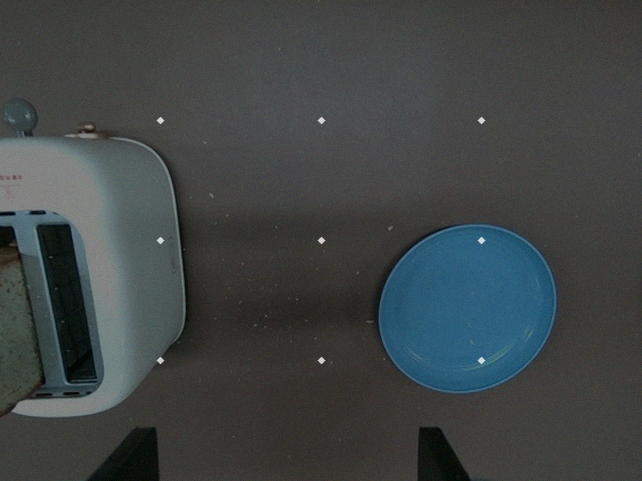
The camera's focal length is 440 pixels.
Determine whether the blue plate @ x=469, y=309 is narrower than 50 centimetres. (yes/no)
yes
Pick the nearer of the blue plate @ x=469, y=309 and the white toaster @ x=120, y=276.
the white toaster
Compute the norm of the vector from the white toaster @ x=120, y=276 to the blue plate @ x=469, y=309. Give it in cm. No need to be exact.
37 centimetres
